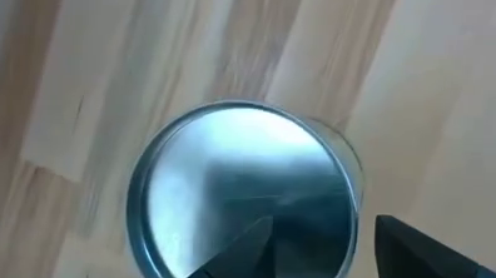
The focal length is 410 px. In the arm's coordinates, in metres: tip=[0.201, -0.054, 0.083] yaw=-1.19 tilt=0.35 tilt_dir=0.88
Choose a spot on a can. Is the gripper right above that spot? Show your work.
Can: at (243, 205)
Where the gripper would land: (327, 228)
Error right in the image ≈ -0.026 m
Error up in the image ≈ 0.006 m
Image right, in the arm's axes = (cos(yaw), sin(yaw)) = (cos(-1.19), sin(-1.19)) = (0.372, -0.928)
Image up, in the arm's axes = (-sin(yaw), cos(yaw)) = (0.928, 0.372)
Move = error right * image right + error up * image up = -0.026 * (0.372, -0.928) + 0.006 * (0.928, 0.372) = (-0.004, 0.026) m
Target = tip + move = (0.201, -0.054) + (-0.004, 0.026) = (0.197, -0.028) m
Length of the move = sqrt((-0.004)^2 + 0.026^2) = 0.026 m
Lined up (within 0.02 m)? 0.026 >= 0.02, so no
